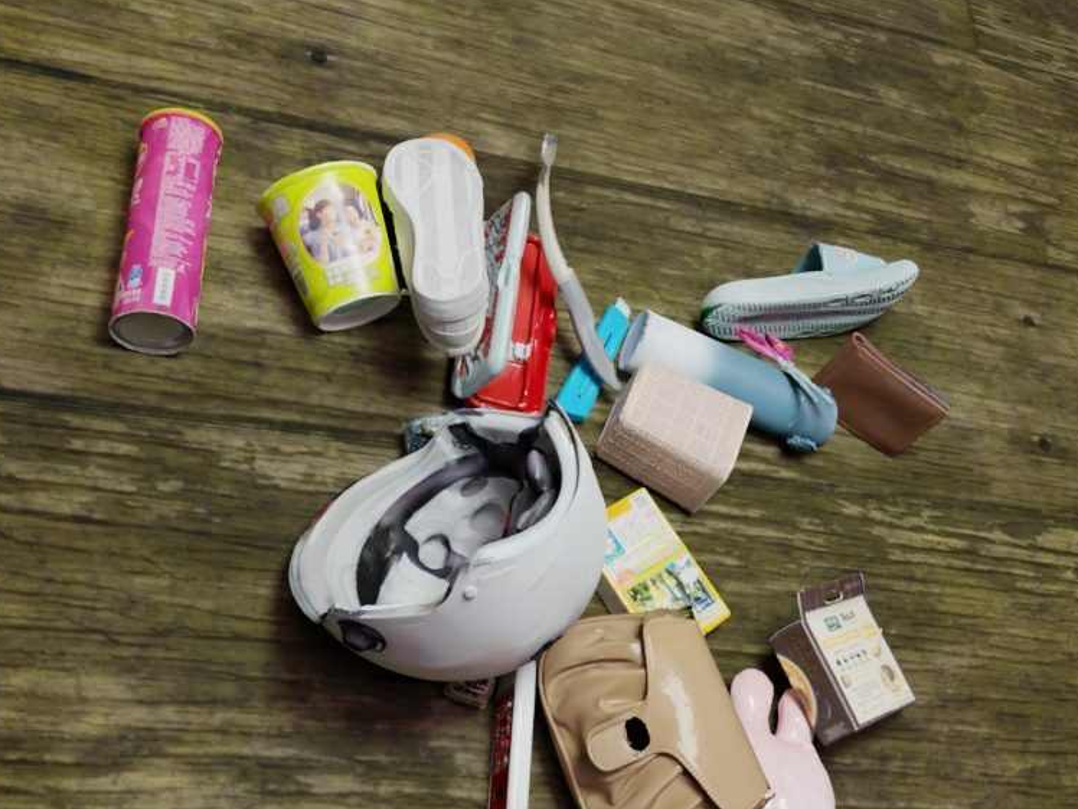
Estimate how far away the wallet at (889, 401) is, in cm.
133.1
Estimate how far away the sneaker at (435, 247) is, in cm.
117.2
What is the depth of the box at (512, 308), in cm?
121.6
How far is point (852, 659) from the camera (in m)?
1.151
